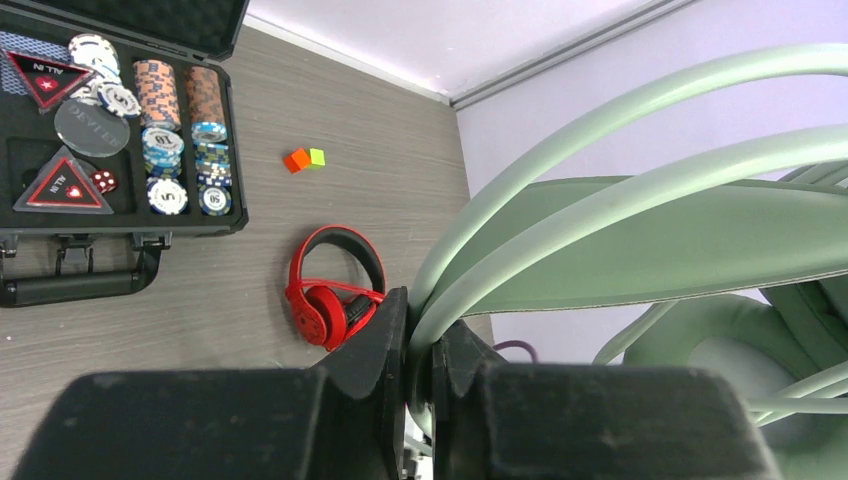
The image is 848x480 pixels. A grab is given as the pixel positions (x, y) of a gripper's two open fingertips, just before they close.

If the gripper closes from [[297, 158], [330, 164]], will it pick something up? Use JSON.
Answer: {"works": false, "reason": "finger_hits_object"}

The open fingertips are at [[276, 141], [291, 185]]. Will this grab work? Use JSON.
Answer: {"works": false, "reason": "slips"}

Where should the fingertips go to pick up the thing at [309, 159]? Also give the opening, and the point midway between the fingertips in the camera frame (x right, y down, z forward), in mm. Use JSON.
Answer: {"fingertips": [[297, 147], [307, 175]], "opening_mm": 46, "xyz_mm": [-186, -125, 661]}

